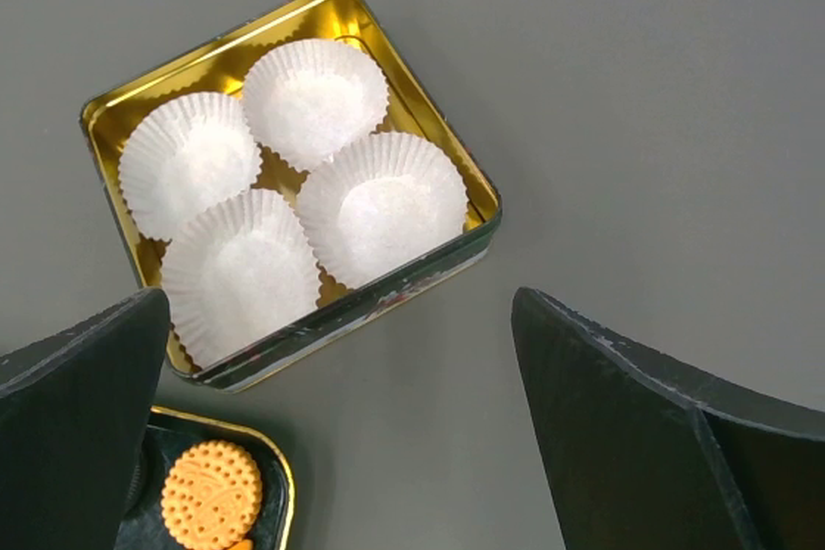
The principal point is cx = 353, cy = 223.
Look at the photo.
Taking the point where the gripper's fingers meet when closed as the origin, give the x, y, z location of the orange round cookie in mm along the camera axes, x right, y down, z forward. (-63, 111, 121)
